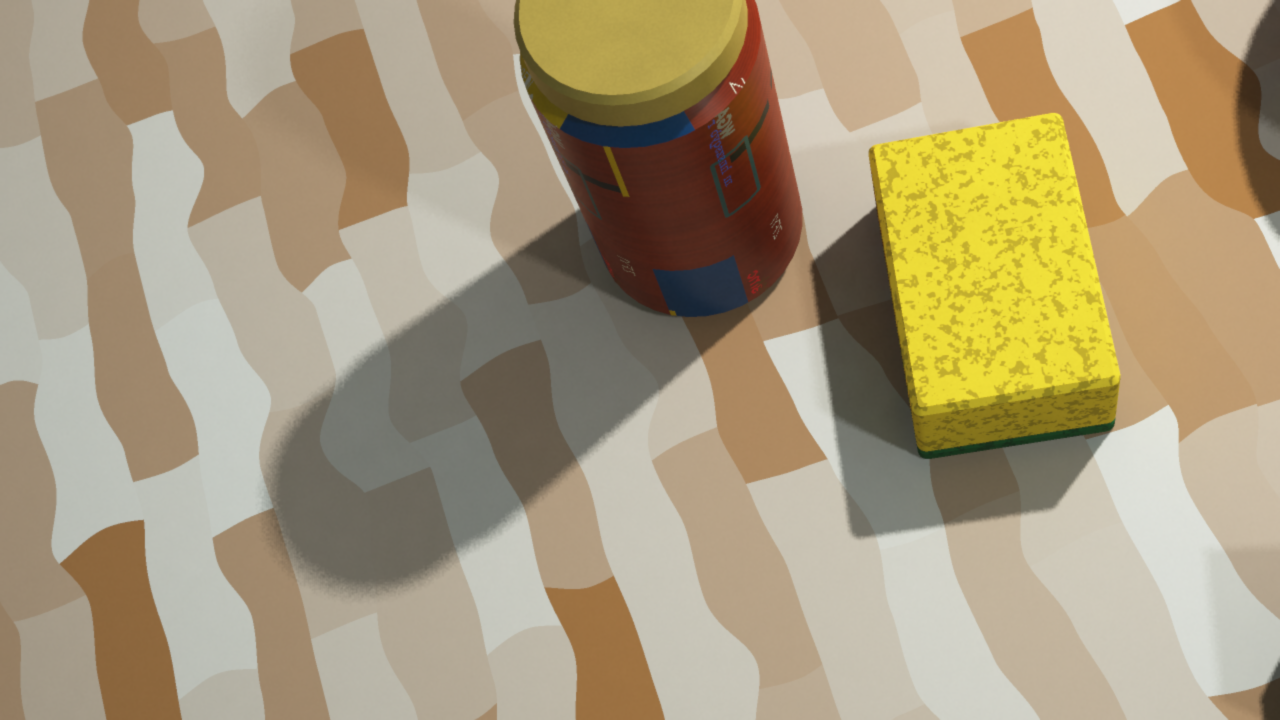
1. depth of the sponge seen at (994, 287)
55.9 cm
2. Depth-wise, point (26, 101) or point (702, 80): which comes first?
Point (702, 80)
3. How much is the distance from point (786, 184) to the sponge seen at (994, 287)?
7.3 cm
